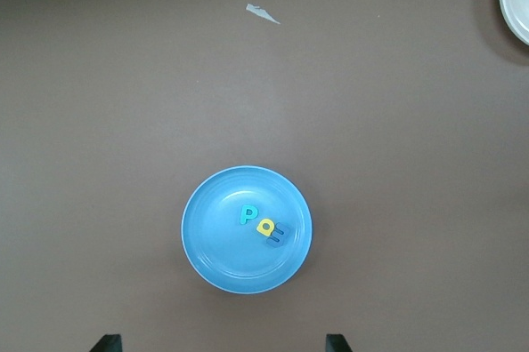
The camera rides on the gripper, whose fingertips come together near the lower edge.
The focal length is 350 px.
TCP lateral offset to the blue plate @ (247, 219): right by 1.0 cm
